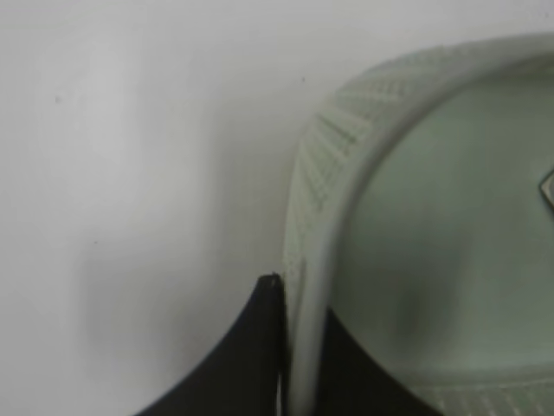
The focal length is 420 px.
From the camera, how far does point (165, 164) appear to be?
0.512 ft

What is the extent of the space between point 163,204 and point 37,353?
7.5cm

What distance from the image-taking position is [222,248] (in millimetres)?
164

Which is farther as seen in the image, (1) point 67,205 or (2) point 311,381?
(1) point 67,205

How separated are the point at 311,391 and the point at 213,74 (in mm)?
116

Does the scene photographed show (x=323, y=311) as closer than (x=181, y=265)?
Yes

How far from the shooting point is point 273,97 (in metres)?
0.156

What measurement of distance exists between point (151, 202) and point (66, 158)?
0.107ft

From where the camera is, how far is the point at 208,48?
0.494 feet

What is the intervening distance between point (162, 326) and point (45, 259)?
0.049 m

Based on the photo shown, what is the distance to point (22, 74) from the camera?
14.5 centimetres

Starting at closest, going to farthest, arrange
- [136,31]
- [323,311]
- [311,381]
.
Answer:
[311,381]
[323,311]
[136,31]

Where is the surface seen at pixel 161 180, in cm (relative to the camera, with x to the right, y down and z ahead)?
(-4.4, -0.6, 15.7)

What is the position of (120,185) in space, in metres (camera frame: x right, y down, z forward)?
(-0.058, -0.004, 0.155)

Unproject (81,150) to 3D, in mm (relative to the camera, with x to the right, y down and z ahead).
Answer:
(-70, -16, 152)

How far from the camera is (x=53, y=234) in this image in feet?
0.511

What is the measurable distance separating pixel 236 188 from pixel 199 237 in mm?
24

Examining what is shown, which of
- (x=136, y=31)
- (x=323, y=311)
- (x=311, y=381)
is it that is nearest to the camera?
(x=311, y=381)

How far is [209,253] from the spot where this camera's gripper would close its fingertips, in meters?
0.054

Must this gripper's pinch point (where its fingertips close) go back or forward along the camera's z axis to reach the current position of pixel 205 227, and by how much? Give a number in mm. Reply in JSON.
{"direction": "forward", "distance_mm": 42}

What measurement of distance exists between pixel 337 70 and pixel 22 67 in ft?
0.357

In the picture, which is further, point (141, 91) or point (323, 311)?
point (141, 91)

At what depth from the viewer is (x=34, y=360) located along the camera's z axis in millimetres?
163

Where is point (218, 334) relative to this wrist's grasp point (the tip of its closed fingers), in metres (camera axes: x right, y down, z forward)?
(-0.027, 0.023, 0.050)

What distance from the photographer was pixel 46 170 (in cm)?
15.2

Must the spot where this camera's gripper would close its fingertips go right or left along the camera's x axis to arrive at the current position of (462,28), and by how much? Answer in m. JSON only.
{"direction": "right", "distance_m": 0.066}

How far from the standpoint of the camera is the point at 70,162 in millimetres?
152
